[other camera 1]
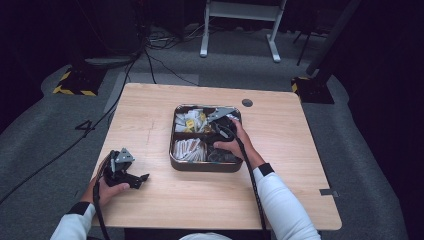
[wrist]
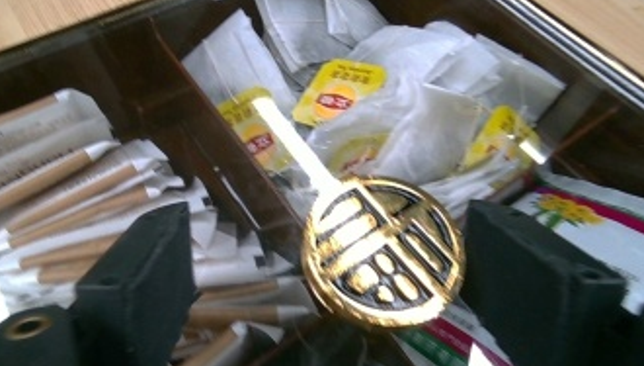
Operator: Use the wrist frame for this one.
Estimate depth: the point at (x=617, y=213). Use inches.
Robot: Roughly 6.0 in
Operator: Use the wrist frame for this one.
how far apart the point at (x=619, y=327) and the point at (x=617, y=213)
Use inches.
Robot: Roughly 4.0 in
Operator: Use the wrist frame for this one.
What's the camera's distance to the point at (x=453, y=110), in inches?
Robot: Roughly 5.9 in
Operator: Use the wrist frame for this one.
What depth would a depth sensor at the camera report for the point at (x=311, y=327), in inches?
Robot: Roughly 4.2 in
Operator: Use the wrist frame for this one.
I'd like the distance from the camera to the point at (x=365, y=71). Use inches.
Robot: Roughly 6.4 in
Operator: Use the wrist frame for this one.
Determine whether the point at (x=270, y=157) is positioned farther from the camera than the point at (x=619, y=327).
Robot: Yes
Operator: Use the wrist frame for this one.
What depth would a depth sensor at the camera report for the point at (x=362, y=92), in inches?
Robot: Roughly 6.1 in
